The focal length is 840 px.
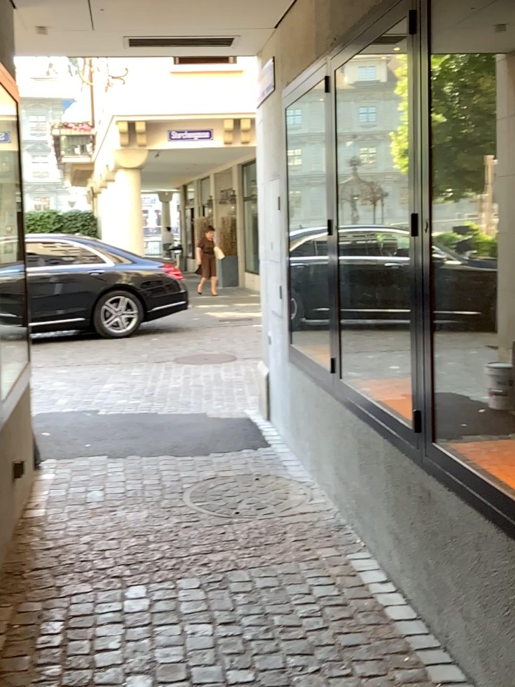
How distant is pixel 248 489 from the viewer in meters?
4.46

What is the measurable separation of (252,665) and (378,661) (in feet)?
1.29

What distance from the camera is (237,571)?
11.3 ft

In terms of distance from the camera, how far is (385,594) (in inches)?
126

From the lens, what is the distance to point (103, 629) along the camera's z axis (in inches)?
116

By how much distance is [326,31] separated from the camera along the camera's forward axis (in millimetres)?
3732

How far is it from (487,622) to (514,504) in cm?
42

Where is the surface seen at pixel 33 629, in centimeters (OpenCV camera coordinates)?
(-78, 99, 296)

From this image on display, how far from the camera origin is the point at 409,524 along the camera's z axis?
10.1 feet

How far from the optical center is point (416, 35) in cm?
285

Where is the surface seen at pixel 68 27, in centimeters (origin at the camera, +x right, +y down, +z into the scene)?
(-112, -187, 481)

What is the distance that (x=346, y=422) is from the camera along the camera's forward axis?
3.82m

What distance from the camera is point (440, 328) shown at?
2865 mm

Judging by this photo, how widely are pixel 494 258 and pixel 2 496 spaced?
2166 millimetres

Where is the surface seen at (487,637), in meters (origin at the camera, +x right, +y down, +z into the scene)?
(0.64, 0.82, 2.45)
